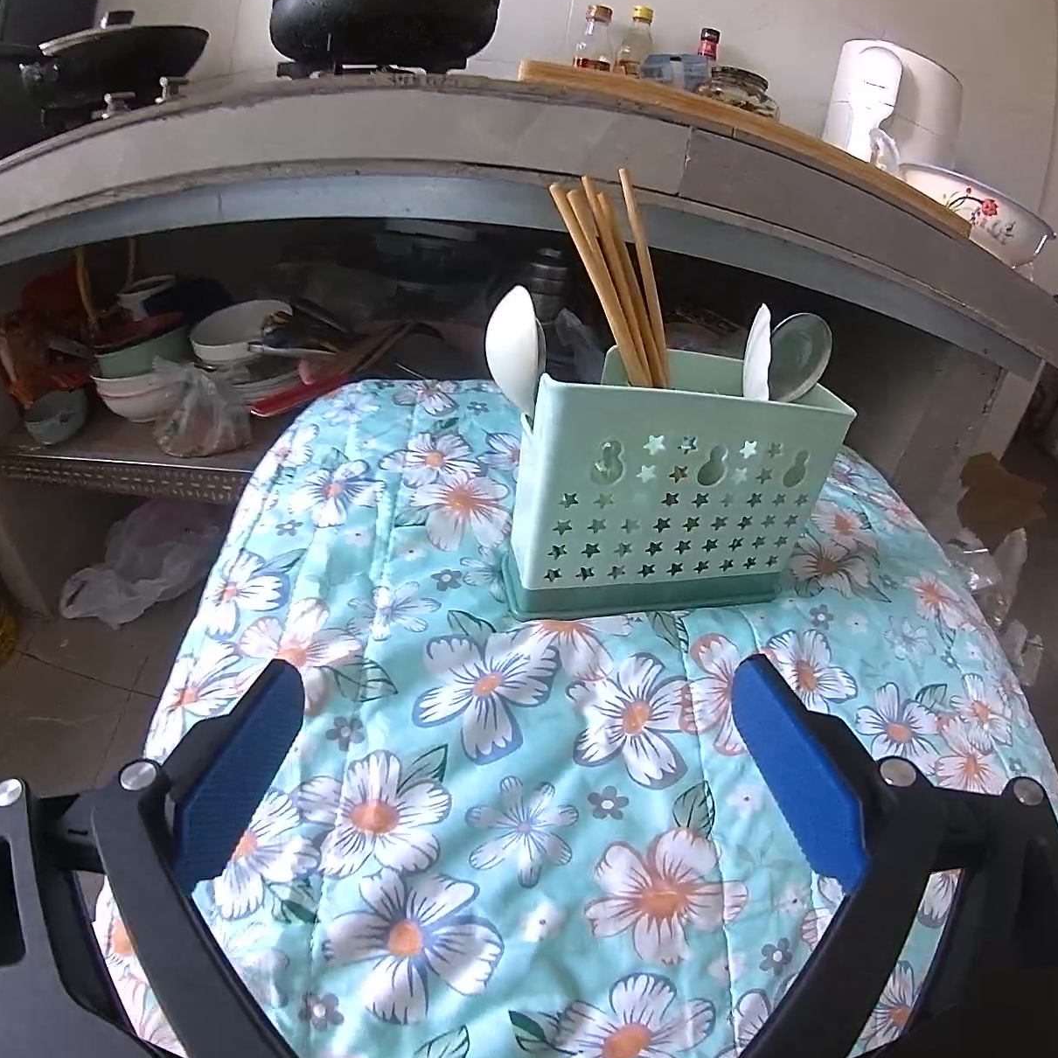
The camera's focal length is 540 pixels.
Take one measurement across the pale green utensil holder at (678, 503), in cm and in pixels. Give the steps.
Physical size ≈ 15.5 cm
Edges: (662, 609), (697, 353)
Apparent size = √((697 - 662)² + (609 - 353)²) = 258 px
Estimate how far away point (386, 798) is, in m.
0.208
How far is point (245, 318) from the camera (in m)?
0.662
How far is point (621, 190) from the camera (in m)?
0.327
